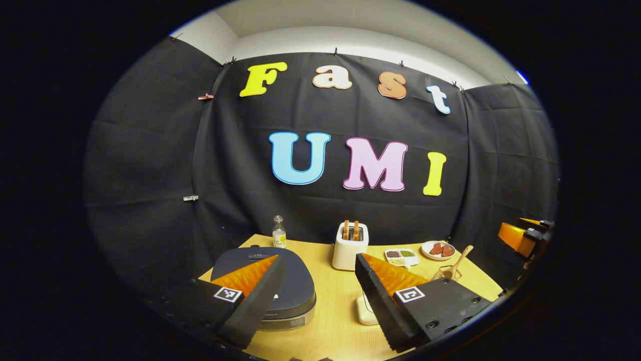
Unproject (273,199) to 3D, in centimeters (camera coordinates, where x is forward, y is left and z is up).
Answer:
(82.7, 25.7, -9.7)

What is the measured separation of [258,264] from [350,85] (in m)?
1.00

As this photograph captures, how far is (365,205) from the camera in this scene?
823 millimetres

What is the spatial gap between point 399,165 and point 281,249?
0.74m

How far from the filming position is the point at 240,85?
2.554 ft

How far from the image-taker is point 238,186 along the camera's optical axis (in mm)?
814

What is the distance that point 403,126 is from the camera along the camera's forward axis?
0.77m

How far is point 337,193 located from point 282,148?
1.317 feet

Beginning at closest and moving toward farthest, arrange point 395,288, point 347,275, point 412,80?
point 395,288, point 347,275, point 412,80

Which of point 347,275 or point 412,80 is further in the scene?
point 412,80

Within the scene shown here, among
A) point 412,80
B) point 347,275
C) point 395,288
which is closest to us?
point 395,288

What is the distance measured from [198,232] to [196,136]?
692 mm

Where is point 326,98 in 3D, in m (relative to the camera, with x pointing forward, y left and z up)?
(0.782, -0.029, 0.548)

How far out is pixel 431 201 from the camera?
79.4cm

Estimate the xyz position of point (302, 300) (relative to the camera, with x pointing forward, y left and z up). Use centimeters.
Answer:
(24.4, 3.8, -27.2)

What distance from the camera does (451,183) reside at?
765 millimetres

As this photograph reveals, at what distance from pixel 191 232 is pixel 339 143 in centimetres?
107.0

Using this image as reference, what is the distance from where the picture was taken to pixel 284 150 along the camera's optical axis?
0.82 metres

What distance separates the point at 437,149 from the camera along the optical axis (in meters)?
0.75

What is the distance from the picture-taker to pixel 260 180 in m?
0.82

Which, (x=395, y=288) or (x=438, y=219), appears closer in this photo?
(x=395, y=288)

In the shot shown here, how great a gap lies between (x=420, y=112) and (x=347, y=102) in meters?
0.46

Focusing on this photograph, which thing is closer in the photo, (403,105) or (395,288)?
(395,288)
